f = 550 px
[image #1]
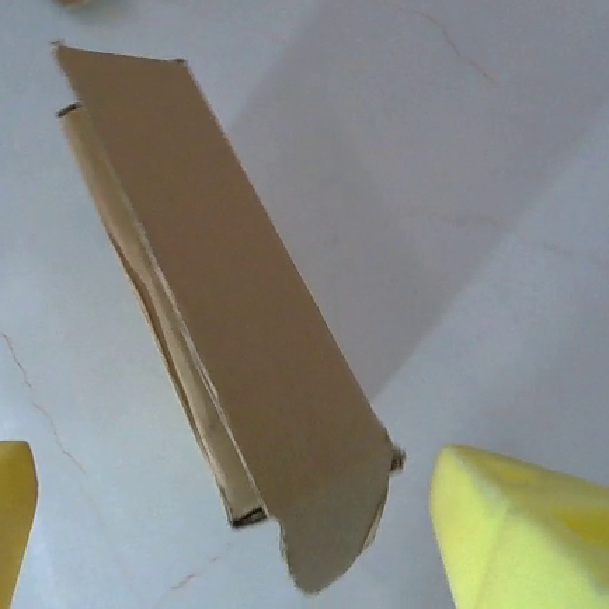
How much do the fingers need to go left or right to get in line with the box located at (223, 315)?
left 3 millimetres

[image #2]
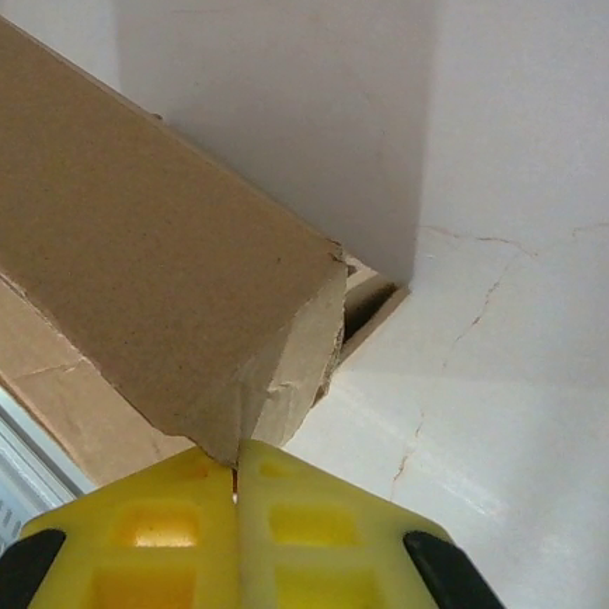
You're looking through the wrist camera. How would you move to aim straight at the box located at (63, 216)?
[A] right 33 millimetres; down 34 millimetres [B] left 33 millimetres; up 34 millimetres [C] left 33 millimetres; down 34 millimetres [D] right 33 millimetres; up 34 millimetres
B

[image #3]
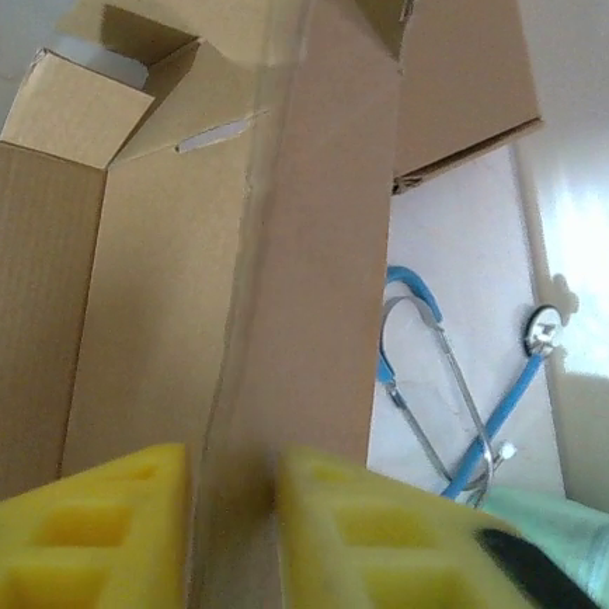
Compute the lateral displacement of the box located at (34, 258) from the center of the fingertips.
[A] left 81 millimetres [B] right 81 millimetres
A

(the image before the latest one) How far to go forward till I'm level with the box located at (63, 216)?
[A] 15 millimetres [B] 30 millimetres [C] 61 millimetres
B

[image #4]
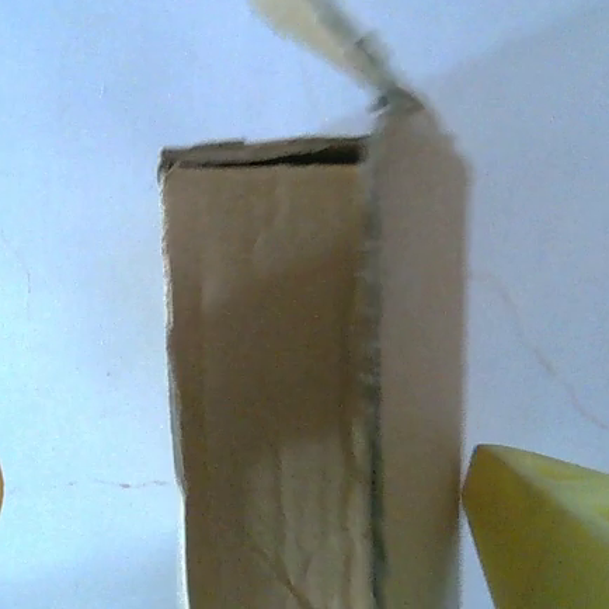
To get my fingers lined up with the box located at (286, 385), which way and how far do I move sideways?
right 8 millimetres

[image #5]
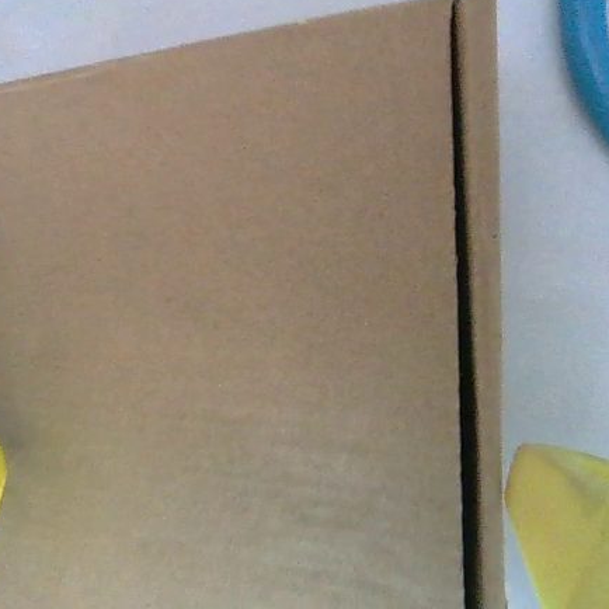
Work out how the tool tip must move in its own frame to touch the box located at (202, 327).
left 6 millimetres; up 13 millimetres; forward 24 millimetres

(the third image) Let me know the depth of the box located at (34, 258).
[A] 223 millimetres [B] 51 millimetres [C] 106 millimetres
A

